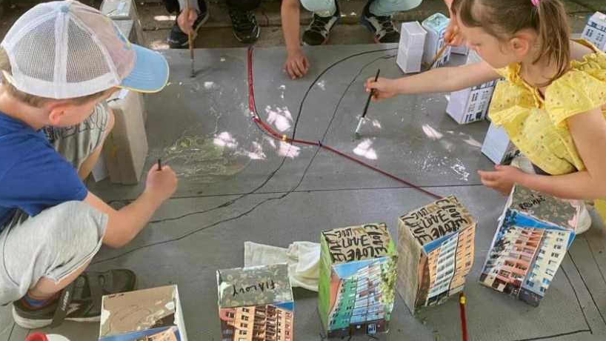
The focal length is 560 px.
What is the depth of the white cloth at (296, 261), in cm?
169.0
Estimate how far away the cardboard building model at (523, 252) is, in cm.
149.7
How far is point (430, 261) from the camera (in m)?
1.450
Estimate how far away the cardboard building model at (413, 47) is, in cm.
240.8
